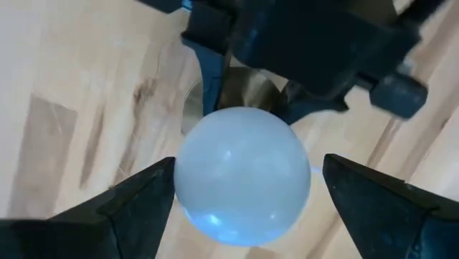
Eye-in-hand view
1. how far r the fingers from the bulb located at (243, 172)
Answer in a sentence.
The straight-line distance between the gripper tips and the bulb located at (243, 172) is 0.013 m.
